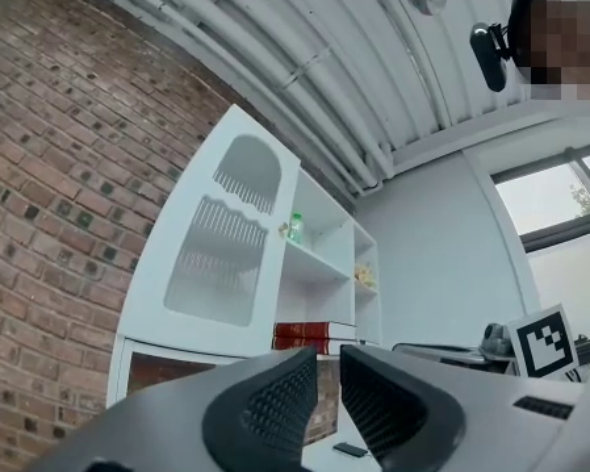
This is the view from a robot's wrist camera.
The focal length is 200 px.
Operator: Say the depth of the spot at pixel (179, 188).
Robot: 0.382 metres
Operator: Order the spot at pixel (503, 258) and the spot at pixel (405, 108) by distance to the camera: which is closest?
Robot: the spot at pixel (503, 258)
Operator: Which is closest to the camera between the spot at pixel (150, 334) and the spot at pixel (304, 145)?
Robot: the spot at pixel (150, 334)
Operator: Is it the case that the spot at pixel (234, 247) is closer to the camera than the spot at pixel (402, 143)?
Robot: yes
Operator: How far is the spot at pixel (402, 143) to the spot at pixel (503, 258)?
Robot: 1.298 metres
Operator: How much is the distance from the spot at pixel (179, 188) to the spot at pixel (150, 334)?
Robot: 0.275 metres
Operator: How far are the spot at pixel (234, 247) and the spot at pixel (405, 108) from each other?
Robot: 1.717 metres
